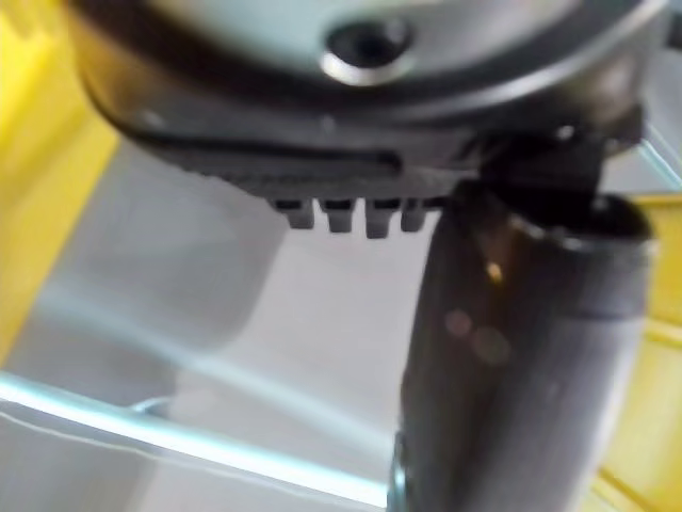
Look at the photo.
The z-distance from the camera to the point at x=60, y=69 is 24cm.
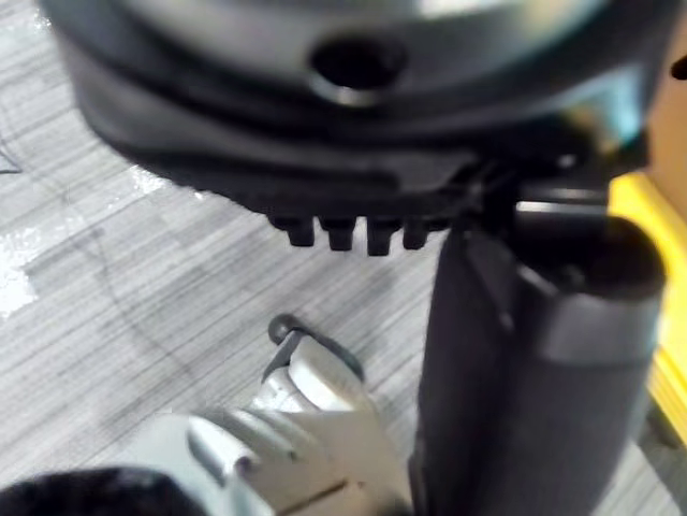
The z-distance from the camera to the point at x=85, y=216 is 56cm.
